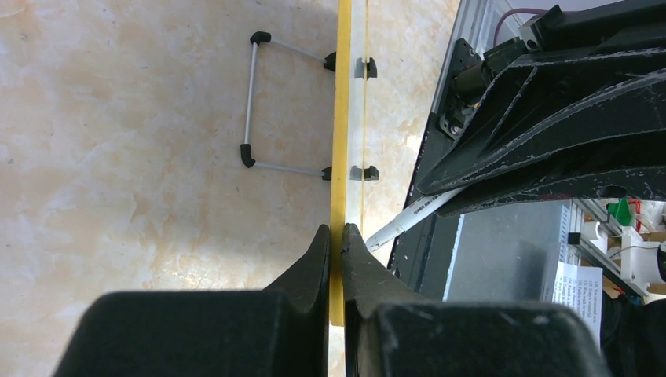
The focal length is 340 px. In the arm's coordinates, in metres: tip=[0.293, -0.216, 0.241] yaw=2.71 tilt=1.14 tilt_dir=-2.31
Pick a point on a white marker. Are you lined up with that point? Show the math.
White marker: pixel (426, 204)
Spot straight below the gripper: (215, 241)
Gap right in the image ~ 0.055 m
Gap up in the image ~ 0.015 m
Image right, in the arm's axes = (cos(yaw), sin(yaw)) = (cos(2.71), sin(2.71)) = (-0.908, 0.418)
Image up, in the arm's axes = (-sin(yaw), cos(yaw)) = (-0.418, -0.908)
Move = gap right * image right + gap up * image up = 0.055 * (-0.908, 0.418) + 0.015 * (-0.418, -0.908) = (-0.056, 0.009) m
New position = tip + move = (0.293, -0.216) + (-0.056, 0.009) = (0.237, -0.207) m
Distance to move = sqrt((-0.056)**2 + 0.009**2) = 0.057 m
Lined up (within 0.02 m)? 0.057 >= 0.02, so no
